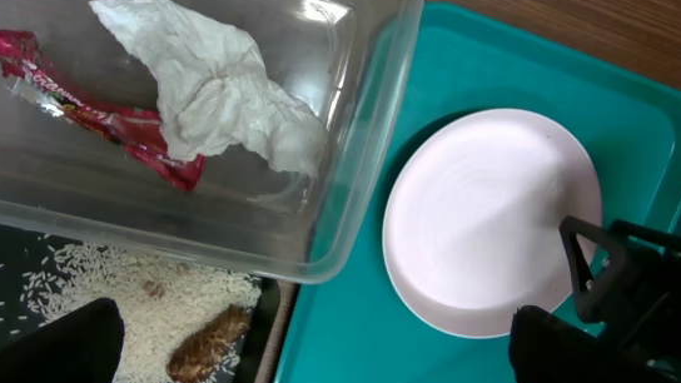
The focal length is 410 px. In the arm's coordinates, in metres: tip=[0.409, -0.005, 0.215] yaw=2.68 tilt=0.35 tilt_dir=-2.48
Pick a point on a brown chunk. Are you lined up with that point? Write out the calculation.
Brown chunk: at (204, 347)
Going straight down, the gripper lands at: (271, 181)
Gap right in the picture ≈ -0.050 m
Gap up in the picture ≈ -0.123 m
Picture right, in the arm's axes = (cos(yaw), sin(yaw)) = (cos(2.68), sin(2.68)) = (-0.895, 0.445)
Picture up, in the arm's axes = (-sin(yaw), cos(yaw)) = (-0.445, -0.895)
Move = gap right * picture right + gap up * picture up = -0.050 * (-0.895, 0.445) + (-0.123) * (-0.445, -0.895) = (0.099, 0.088) m
Goal = tip + move = (0.409, -0.005) + (0.099, 0.088) = (0.508, 0.083) m
Distance to move = sqrt(0.099^2 + 0.088^2) = 0.132 m
Lined up (within 0.02 m)? 0.132 >= 0.02, so no
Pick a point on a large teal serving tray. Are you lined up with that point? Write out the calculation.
Large teal serving tray: at (364, 353)
Going straight down, the gripper lands at: (271, 181)
Gap right in the picture ≈ 0.079 m
Gap up in the picture ≈ -0.150 m
Picture right, in the arm's axes = (cos(yaw), sin(yaw)) = (cos(2.68), sin(2.68)) = (-0.895, 0.445)
Picture up, in the arm's axes = (-sin(yaw), cos(yaw)) = (-0.445, -0.895)
Move = gap right * picture right + gap up * picture up = 0.079 * (-0.895, 0.445) + (-0.150) * (-0.445, -0.895) = (-0.004, 0.169) m
Goal = tip + move = (0.409, -0.005) + (-0.004, 0.169) = (0.405, 0.164) m
Distance to move = sqrt((-0.004)^2 + 0.169^2) = 0.169 m
Lined up (within 0.02 m)? 0.169 >= 0.02, so no
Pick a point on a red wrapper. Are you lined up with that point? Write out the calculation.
Red wrapper: at (129, 125)
Going straight down, the gripper lands at: (271, 181)
Gap right in the picture ≈ -0.091 m
Gap up in the picture ≈ 0.041 m
Picture right, in the arm's axes = (cos(yaw), sin(yaw)) = (cos(2.68), sin(2.68)) = (-0.895, 0.445)
Picture up, in the arm's axes = (-sin(yaw), cos(yaw)) = (-0.445, -0.895)
Move = gap right * picture right + gap up * picture up = -0.091 * (-0.895, 0.445) + 0.041 * (-0.445, -0.895) = (0.063, -0.077) m
Goal = tip + move = (0.409, -0.005) + (0.063, -0.077) = (0.472, -0.082) m
Distance to move = sqrt(0.063^2 + (-0.077)^2) = 0.099 m
Lined up (within 0.02 m)? 0.099 >= 0.02, so no
